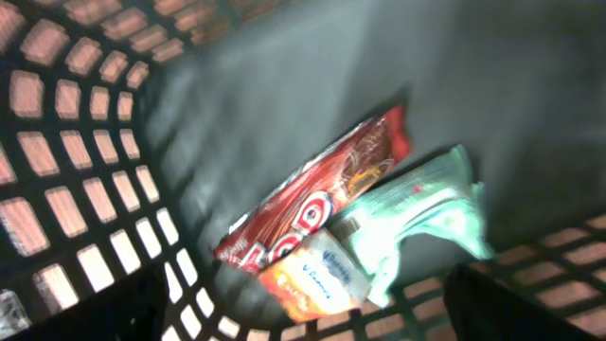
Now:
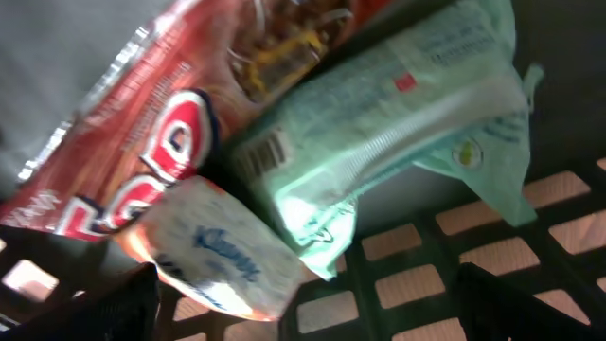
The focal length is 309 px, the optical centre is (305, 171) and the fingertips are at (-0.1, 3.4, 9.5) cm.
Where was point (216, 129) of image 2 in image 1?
[331, 209]
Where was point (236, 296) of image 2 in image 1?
[342, 288]
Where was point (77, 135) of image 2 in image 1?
[258, 214]
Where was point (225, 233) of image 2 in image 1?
[337, 256]
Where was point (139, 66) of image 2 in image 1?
[293, 183]
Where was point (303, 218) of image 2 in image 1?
[370, 255]
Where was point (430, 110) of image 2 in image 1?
[426, 200]
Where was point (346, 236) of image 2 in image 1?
[394, 272]
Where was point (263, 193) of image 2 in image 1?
[349, 245]
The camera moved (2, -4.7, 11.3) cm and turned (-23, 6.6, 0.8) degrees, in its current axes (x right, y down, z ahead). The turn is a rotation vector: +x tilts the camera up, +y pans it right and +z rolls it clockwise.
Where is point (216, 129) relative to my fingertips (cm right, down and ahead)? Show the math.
Match in image 1: (331, 209)
Lens distortion: small
Without the rotation = (331, 209) rotated by (23, -6.6, -0.8) degrees = (295, 82)
Disparity in x = 295 - 216 = 79 px
Pixels from centre = 295 - 305 = -10 px
Depth = (focal length × move right - pixels from centre × move ahead) / disparity = (309 × 2 - (-10) × 11.3) / 79 = (618 - (-113)) / 79 = 731 / 79 = 9.3 cm
Right of the camera = (x - centre x) × depth / focal length = (216 - 305) × 9.3 / 309 = -2.7 cm
Down from the camera = (y - centre y) × depth / focal length = (129 - 171) × 9.3 / 309 = -1.3 cm
From the fingertips = (right, down, depth) - fingertips = (-2.7, -1.3, 9.3) - (-0.1, 3.4, 9.5) = (-2.6, -4.7, -0.2) cm
Between the fingers? no
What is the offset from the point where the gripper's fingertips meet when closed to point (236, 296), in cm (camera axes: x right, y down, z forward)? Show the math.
Match in image 1: (342, 288)
Lens distortion: small
Without the rotation = (342, 288) rotated by (23, -6.6, -0.8) degrees = (305, 158)
Disparity in y = 158 - 296 = -138 px
Pixels from centre = 158 - 171 = -13 px
Depth = (focal length × move down - pixels from centre × move ahead) / disparity = (309 × (-4.7) - (-13) × 11.3) / (-138) = (-1452.3 - (-146.9)) / (-138) = -1305.4 / (-138) = 9.5 cm
Right of the camera = (x - centre x) × depth / focal length = (236 - 305) × 9.5 / 309 = -2.1 cm
Down from the camera = (y - centre y) × depth / focal length = (296 - 171) × 9.5 / 309 = 3.8 cm
From the fingertips = (right, down, depth) - fingertips = (-2.1, 3.8, 9.5) - (-0.1, 3.4, 9.5) = (-2.0, 0.4, 0.0) cm
Between the fingers? maybe
